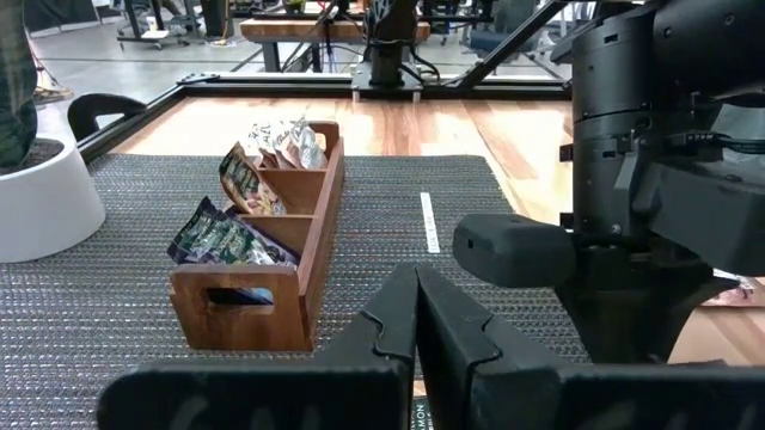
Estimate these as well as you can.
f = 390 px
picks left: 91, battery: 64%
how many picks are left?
91 picks
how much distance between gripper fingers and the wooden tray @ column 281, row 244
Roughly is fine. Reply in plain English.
Distance from the fingertips to the wooden tray @ column 281, row 244: 22 centimetres.
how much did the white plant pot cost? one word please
unknown
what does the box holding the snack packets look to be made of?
it looks like it's made of brown wood.
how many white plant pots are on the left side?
just one
